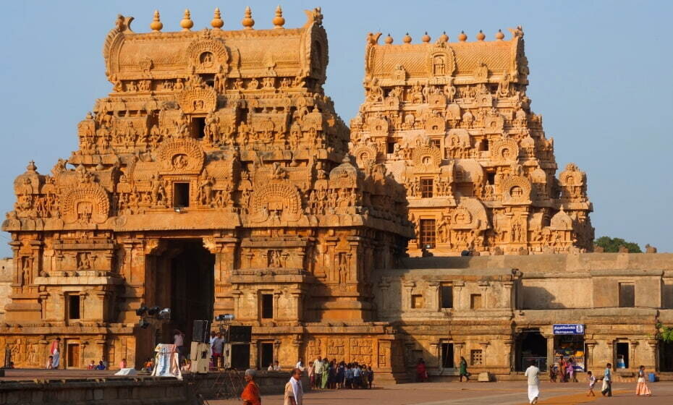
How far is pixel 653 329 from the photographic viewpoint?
78375mm

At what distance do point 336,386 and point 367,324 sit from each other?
19.6 ft

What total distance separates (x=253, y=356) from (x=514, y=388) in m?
13.2

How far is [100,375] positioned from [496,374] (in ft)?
88.3

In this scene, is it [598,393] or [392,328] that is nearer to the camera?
[598,393]

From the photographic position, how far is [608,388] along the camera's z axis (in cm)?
6362

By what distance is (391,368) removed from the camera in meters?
78.9

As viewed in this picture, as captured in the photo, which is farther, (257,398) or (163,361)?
(163,361)

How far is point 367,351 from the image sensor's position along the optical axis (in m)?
79.4

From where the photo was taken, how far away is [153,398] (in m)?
51.1

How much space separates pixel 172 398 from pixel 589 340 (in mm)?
30881

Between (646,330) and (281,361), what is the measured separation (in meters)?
16.1

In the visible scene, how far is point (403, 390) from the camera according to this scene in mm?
71875

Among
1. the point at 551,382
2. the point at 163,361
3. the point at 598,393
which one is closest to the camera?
the point at 163,361

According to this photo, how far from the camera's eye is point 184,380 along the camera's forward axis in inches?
2141

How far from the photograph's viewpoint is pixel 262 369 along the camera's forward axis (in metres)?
78.2

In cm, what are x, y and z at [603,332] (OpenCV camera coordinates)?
(1171, 569, 7906)

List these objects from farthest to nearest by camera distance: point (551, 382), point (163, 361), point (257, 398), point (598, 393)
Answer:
point (551, 382) → point (598, 393) → point (163, 361) → point (257, 398)

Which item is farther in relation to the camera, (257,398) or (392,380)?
(392,380)

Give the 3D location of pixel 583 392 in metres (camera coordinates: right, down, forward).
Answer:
(9.26, 7.12, 67.69)

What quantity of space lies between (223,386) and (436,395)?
350 inches

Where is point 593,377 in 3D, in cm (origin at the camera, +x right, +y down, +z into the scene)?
(928, 632, 6531)

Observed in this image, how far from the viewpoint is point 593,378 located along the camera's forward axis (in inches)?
2557
